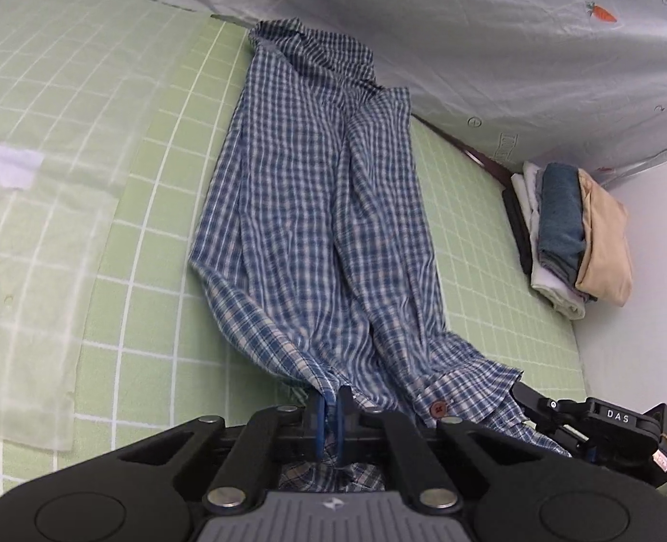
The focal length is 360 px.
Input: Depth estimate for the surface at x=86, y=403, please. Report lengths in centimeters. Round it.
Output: Estimated at 17 centimeters.
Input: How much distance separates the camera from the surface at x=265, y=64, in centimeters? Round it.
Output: About 36 centimeters from the camera.
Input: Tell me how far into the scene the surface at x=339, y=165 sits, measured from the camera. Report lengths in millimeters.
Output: The surface at x=339, y=165 sits about 373 millimeters away.
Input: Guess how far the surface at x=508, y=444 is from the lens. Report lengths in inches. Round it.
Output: The camera is 3 inches from the surface at x=508, y=444.
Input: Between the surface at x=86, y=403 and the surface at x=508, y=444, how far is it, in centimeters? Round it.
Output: 22 centimeters or so.
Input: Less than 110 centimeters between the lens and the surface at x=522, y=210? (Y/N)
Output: Y
